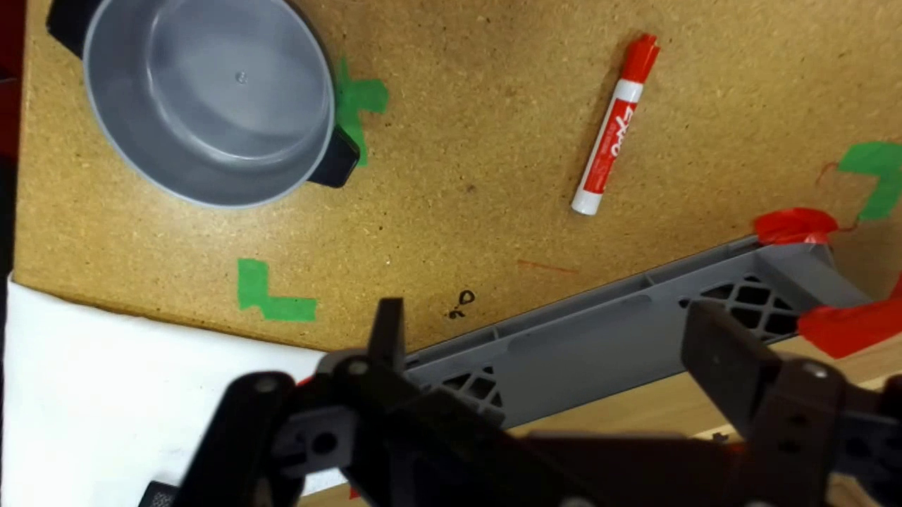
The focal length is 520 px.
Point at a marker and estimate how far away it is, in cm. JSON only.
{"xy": [616, 130], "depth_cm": 34.0}
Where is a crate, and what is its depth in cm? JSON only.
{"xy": [598, 353], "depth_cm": 38.5}
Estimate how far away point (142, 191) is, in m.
0.349
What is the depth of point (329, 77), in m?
0.267
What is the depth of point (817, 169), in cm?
39.0
